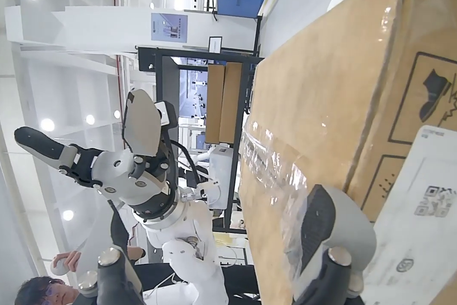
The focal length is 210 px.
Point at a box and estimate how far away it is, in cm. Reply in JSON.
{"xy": [321, 81], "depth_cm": 11.9}
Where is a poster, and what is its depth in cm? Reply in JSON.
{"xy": [169, 26], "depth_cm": 308.7}
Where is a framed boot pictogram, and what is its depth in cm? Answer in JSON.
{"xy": [440, 90], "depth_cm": 7.6}
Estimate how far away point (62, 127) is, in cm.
381.7
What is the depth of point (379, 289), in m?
0.124
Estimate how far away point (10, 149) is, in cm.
312.7
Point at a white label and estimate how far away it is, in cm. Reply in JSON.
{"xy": [449, 227], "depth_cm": 10.4}
